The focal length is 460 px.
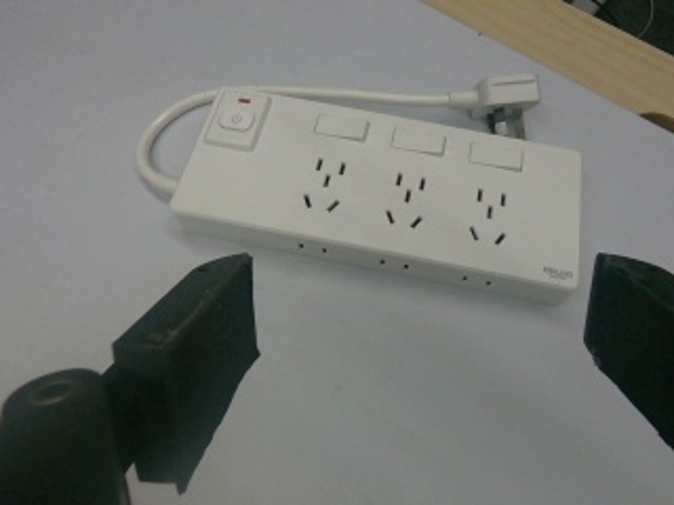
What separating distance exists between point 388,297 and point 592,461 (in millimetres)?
127

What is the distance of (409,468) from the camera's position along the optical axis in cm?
21.2

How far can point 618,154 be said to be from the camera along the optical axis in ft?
0.892

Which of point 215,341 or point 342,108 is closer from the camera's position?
point 215,341

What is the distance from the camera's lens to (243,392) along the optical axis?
22.9cm

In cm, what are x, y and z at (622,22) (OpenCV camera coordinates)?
(77.6, -62.9, 117.2)

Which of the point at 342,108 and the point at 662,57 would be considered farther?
the point at 662,57

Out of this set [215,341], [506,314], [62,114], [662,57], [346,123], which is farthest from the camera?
[662,57]

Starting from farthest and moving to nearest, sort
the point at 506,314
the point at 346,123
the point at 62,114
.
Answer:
the point at 62,114, the point at 346,123, the point at 506,314

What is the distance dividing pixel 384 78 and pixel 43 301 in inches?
9.39

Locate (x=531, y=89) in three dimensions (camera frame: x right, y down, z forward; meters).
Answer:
(0.112, -0.094, 0.254)

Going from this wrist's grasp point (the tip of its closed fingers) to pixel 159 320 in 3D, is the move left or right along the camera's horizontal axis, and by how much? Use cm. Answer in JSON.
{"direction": "left", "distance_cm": 4.7}

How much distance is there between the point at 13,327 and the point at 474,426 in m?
0.238

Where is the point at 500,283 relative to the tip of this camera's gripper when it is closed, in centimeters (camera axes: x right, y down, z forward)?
(6.5, 0.9, 11.7)

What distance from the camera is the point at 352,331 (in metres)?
0.238

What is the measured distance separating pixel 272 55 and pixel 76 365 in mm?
221

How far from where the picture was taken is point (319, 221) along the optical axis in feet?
0.777

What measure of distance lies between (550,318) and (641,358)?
0.560 feet

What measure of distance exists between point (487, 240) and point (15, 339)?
9.61 inches

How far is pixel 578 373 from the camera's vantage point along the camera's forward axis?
0.734ft

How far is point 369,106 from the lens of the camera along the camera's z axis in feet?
0.952

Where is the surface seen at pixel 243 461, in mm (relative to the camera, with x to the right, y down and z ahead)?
(-43, 98, 217)

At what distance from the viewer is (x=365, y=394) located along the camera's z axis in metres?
0.226

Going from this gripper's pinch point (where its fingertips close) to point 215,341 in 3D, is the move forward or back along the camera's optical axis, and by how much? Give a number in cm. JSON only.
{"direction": "back", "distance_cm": 3.0}

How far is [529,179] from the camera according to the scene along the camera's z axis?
240 millimetres

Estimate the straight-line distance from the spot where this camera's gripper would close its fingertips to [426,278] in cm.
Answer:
13.5

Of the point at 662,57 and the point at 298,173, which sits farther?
the point at 662,57
